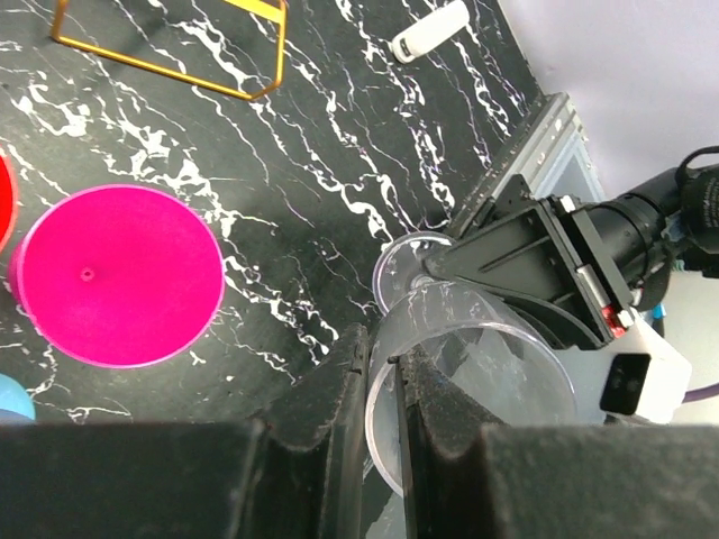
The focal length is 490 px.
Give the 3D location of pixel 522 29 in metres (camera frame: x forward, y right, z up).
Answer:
(0.685, 0.236, 0.345)

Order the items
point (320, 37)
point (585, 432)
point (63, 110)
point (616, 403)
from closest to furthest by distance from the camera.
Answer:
1. point (585, 432)
2. point (616, 403)
3. point (63, 110)
4. point (320, 37)

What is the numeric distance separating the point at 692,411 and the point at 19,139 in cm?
269.3

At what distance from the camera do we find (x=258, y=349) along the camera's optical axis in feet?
1.450

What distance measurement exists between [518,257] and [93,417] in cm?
32.1

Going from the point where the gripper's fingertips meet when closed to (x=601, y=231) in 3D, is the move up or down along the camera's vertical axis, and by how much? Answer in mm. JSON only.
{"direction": "up", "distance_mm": 44}

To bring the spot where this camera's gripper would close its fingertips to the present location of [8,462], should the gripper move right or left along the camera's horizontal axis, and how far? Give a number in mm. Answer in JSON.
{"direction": "left", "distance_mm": 30}

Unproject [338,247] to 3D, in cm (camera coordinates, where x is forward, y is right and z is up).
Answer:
(49.5, -2.0, 2.2)

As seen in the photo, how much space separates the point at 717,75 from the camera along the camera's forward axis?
597 mm

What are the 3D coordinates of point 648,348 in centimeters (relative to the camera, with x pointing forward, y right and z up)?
(30.0, 18.7, -5.1)

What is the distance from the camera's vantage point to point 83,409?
0.359 meters

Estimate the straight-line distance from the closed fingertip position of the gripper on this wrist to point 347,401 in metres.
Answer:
0.063

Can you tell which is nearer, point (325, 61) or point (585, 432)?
point (585, 432)

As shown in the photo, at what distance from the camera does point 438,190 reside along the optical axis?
0.583 metres

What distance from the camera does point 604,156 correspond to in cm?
79.1

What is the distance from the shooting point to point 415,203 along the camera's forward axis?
0.558 meters

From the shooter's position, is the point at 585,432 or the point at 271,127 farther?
the point at 271,127

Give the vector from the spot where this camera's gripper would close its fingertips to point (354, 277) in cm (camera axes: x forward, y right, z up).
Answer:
(35.8, -1.1, 1.0)

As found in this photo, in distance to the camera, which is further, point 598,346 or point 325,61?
point 325,61

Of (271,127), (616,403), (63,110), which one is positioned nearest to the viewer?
(616,403)

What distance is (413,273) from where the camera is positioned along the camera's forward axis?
319mm

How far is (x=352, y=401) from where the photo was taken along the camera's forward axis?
0.089 m

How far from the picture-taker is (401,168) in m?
0.546

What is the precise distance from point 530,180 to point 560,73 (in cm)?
17.9

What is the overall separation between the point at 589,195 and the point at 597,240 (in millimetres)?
585

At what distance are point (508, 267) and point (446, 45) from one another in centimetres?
39.4

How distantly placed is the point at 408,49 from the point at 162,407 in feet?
1.392
